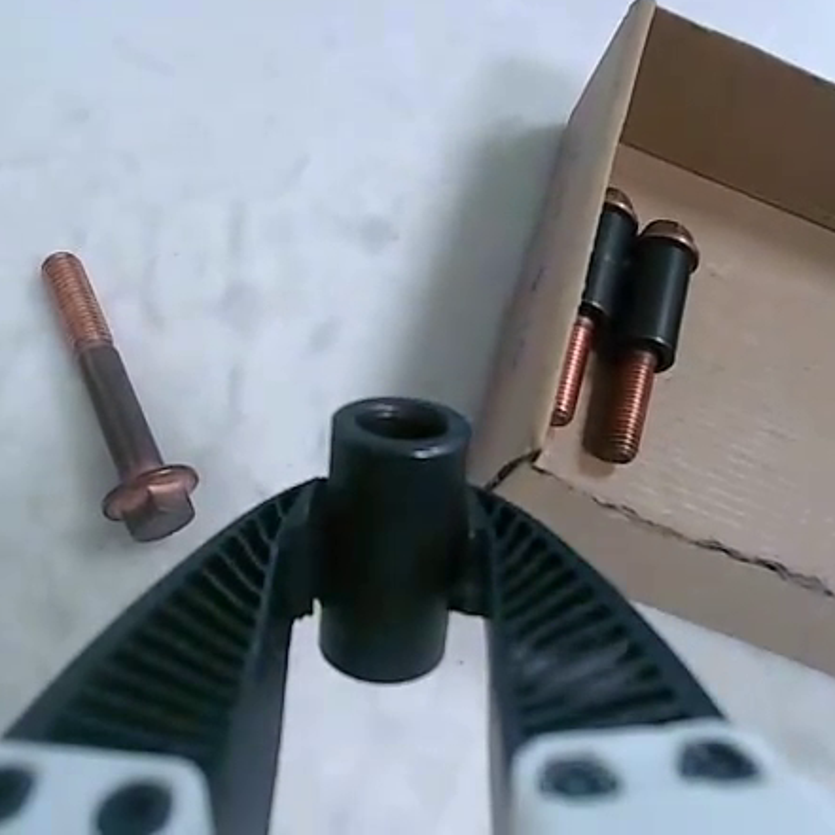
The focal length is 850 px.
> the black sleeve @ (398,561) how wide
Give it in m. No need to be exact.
Around 0.02 m.
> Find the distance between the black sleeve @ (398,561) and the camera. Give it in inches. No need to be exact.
Around 5 in.
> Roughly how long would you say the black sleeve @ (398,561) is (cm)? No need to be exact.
Around 4 cm.
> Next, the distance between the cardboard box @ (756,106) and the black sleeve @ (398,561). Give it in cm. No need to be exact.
Around 20 cm.
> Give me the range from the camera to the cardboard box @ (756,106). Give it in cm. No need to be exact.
Around 26 cm.
